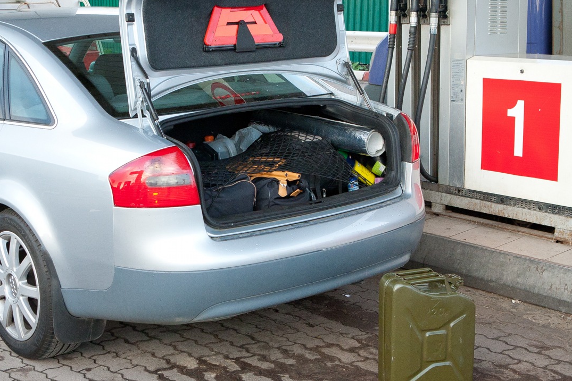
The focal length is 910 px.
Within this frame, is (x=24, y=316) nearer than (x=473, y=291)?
Yes

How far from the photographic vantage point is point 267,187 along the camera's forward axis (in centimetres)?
444

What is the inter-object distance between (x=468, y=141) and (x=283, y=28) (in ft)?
6.64

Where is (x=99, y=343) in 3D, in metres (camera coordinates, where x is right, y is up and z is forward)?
(-0.95, -0.78, 4.60)

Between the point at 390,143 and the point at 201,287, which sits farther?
the point at 390,143

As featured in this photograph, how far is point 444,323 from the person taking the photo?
13.0 feet

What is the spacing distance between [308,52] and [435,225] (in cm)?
189

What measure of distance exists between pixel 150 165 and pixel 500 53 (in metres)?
3.40

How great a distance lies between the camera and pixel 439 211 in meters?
6.52

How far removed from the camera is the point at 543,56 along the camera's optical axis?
6.15 m

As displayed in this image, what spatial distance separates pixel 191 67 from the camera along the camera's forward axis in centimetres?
434

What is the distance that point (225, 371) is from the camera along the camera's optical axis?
429cm

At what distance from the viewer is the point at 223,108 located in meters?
4.31

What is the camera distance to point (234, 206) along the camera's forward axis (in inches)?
169

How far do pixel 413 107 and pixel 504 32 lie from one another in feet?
2.65

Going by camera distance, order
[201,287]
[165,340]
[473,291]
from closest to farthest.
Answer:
[201,287] < [165,340] < [473,291]

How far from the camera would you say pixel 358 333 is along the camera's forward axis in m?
4.82

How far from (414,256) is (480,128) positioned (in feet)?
3.20

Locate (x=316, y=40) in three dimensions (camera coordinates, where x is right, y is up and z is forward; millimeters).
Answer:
(162, 807, 4880)

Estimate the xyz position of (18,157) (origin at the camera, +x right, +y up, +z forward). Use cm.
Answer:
(-124, 15, 419)

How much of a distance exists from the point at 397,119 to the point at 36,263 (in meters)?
1.98

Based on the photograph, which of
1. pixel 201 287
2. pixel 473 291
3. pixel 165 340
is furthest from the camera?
pixel 473 291
